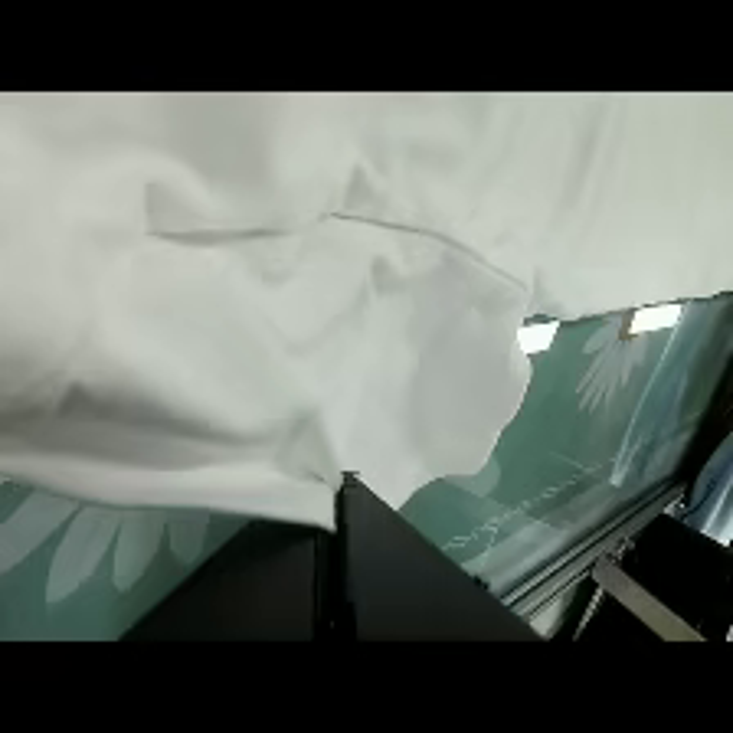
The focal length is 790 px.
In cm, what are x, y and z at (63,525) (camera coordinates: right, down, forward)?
(-6.4, 3.4, 18.1)

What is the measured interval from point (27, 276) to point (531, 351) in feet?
0.791

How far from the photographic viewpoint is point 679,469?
0.704 m

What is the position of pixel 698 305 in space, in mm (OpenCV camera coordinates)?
(233, -48, 513)

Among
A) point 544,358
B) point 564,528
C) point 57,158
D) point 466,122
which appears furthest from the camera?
point 564,528

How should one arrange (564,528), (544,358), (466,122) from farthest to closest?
(564,528)
(544,358)
(466,122)

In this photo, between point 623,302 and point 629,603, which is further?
point 629,603

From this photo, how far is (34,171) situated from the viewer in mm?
145

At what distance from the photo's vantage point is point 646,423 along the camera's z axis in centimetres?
54.9

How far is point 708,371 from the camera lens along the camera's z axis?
0.619m

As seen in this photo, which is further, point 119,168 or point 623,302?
point 623,302

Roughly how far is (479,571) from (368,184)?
0.852 ft

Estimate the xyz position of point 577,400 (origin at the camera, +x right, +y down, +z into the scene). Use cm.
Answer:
(12.5, 1.2, 41.8)

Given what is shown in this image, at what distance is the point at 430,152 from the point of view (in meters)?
0.231

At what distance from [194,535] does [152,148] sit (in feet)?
0.351

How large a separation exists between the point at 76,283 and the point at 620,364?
1.173ft

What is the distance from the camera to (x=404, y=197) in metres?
0.231

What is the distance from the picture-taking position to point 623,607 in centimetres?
60.3

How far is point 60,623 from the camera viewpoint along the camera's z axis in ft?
0.638

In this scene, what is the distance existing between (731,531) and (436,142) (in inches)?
24.39

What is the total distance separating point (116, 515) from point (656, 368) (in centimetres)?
40.6

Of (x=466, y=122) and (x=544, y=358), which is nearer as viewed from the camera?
(x=466, y=122)

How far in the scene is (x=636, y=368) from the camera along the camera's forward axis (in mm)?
472
